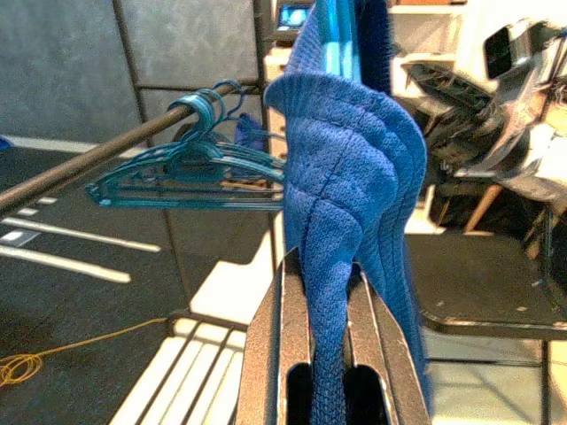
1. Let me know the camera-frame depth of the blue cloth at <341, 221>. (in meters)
0.080
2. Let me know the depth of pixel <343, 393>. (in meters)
0.070
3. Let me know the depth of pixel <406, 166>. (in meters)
0.105
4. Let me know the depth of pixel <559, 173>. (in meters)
0.307
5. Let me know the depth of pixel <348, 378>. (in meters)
0.068
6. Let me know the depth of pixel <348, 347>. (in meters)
0.071
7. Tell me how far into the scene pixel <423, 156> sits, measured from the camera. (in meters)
0.109
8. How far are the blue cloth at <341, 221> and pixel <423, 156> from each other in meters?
0.046
